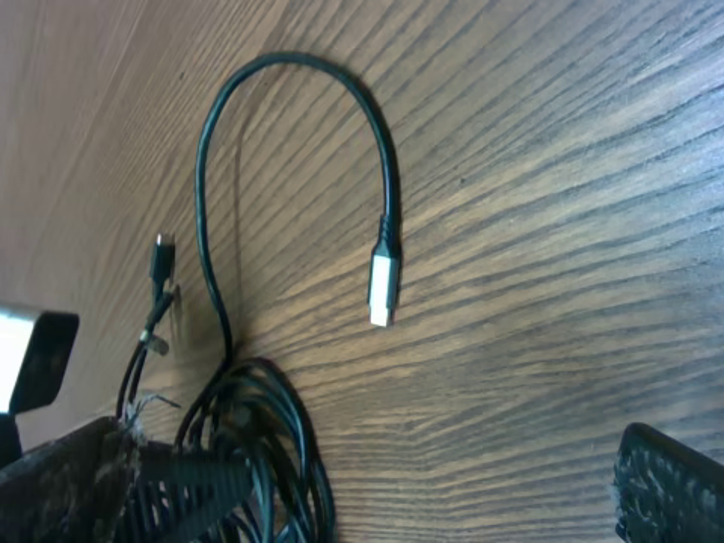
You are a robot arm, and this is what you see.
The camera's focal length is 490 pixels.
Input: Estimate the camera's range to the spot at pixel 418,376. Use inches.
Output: That's 7.4 in.
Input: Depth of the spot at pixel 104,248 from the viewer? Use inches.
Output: 16.4 in, roughly.
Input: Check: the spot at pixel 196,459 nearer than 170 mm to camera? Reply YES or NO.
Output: NO
